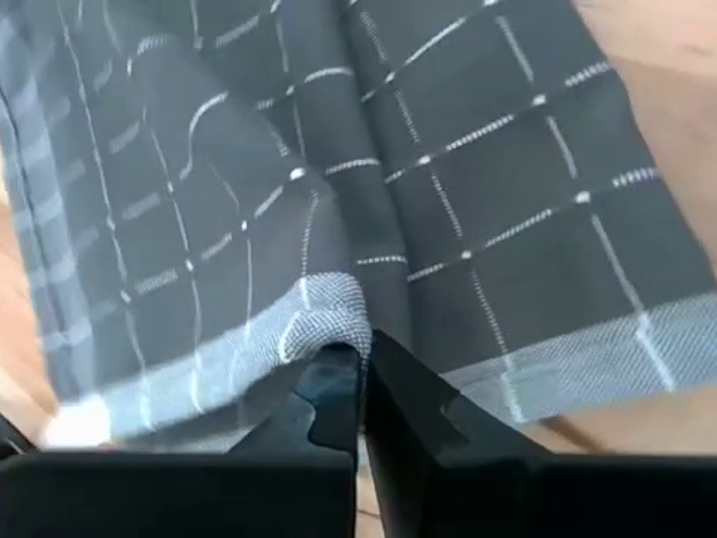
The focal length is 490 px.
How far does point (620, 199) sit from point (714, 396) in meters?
0.05

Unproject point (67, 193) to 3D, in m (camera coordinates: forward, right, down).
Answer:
(0.205, -0.131, -0.034)

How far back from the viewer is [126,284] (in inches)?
7.30

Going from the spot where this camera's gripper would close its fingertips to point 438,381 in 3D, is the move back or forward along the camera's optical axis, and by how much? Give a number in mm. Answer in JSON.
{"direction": "back", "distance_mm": 31}

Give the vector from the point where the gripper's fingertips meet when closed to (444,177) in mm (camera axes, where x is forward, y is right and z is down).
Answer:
(36, 24, -46)

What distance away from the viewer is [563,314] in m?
0.13

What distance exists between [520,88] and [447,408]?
4.04 inches

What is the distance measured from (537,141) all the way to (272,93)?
8.6 cm

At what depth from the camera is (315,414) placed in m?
0.07

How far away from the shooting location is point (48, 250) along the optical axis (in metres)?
0.21

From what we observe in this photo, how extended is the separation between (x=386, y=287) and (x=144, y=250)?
0.10 meters

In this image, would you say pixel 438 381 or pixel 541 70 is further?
pixel 541 70

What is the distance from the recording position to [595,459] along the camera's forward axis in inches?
1.46

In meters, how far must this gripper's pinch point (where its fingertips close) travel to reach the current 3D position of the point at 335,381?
0.03

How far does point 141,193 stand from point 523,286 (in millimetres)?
144

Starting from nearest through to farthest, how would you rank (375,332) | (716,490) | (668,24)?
1. (716,490)
2. (375,332)
3. (668,24)

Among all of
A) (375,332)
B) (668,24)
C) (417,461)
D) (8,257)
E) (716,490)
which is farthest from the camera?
(8,257)

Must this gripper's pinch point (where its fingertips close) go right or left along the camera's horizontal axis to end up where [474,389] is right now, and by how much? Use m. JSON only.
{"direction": "right", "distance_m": 0.031}

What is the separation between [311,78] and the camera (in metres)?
0.16

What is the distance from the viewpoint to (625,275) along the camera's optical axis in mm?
128

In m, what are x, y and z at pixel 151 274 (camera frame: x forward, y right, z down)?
(0.179, -0.080, 0.002)

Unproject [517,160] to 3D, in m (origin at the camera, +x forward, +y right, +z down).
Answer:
(0.138, 0.044, -0.030)

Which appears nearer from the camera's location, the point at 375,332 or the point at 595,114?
the point at 375,332

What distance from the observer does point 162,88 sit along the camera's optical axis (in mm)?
177

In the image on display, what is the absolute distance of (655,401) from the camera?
0.13m

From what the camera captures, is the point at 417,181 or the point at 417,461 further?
the point at 417,181

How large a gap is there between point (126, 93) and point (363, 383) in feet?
0.55
